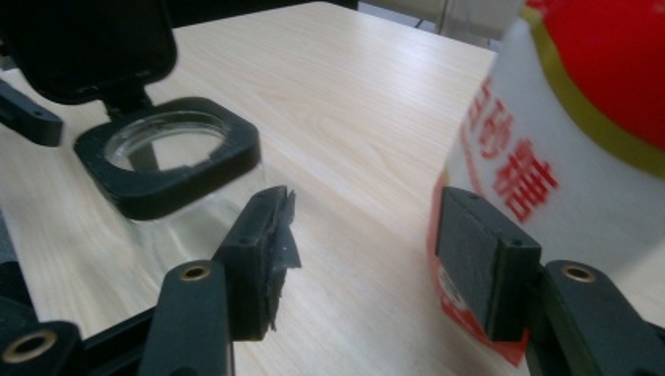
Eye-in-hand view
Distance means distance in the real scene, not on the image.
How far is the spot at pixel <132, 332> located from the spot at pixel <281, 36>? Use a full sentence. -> From the spot at pixel <132, 332> to the spot at pixel <281, 36> it is 0.540 meters.
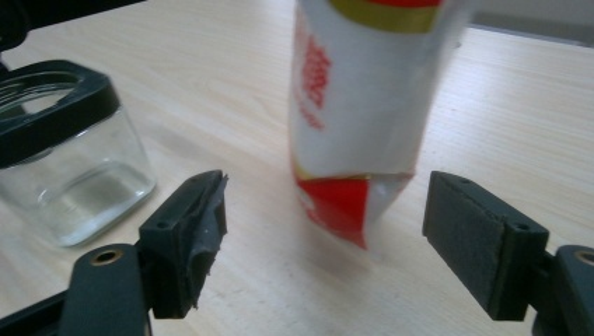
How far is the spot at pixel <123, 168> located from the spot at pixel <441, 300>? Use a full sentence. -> From the spot at pixel <123, 168> to the spot at pixel <441, 300> it is 0.196 meters.
